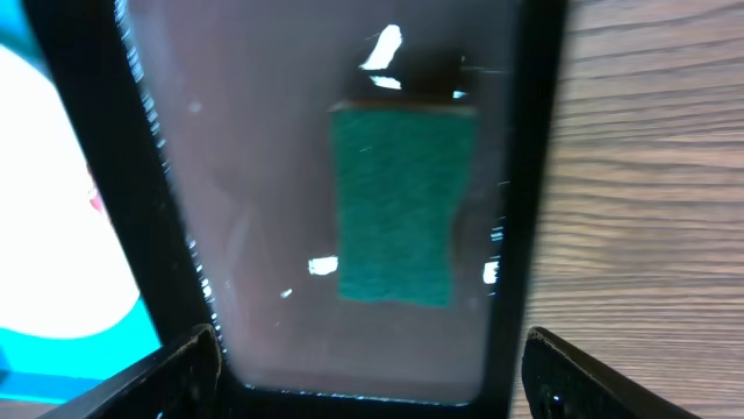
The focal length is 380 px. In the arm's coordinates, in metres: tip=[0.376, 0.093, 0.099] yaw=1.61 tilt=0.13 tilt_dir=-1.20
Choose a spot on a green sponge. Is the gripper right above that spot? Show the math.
Green sponge: pixel (401, 147)
Spot straight below the gripper: (395, 184)
Error right in the image ≈ 0.002 m
Error up in the image ≈ 0.019 m
Image right, in the arm's axes = (cos(yaw), sin(yaw)) = (cos(1.61), sin(1.61)) = (-0.039, 0.999)
Image up, in the arm's axes = (-sin(yaw), cos(yaw)) = (-0.999, -0.039)
Move = error right · image right + error up · image up = 0.002 · (-0.039, 0.999) + 0.019 · (-0.999, -0.039) = (-0.019, 0.001) m
Target = tip + move = (0.376, 0.093) + (-0.019, 0.001) = (0.357, 0.094) m
Distance to move = √((-0.019)² + 0.001²) = 0.019 m
Lined up (within 0.02 m)? 0.019 < 0.02, so yes
